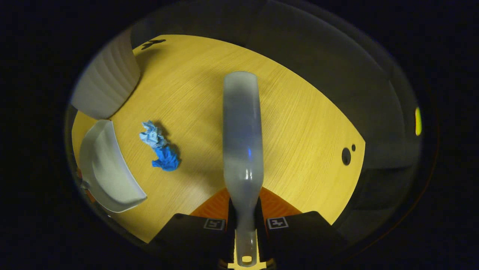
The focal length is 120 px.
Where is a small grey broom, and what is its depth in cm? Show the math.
Location: (241, 127)
Endpoints: (224, 170), (263, 168)
Size in the image = √((263 − 224)² + (170 − 168)²) = 39 px
Physical size ≈ 3.4 cm
Depth = focal length × physical size ÷ size in the image = 120 × 3.4 ÷ 39 = 10.5 cm
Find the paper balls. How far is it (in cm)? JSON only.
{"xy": [159, 148], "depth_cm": 15.2}
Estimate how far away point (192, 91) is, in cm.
20.3
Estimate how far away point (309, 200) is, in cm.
19.8
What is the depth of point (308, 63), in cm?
20.5
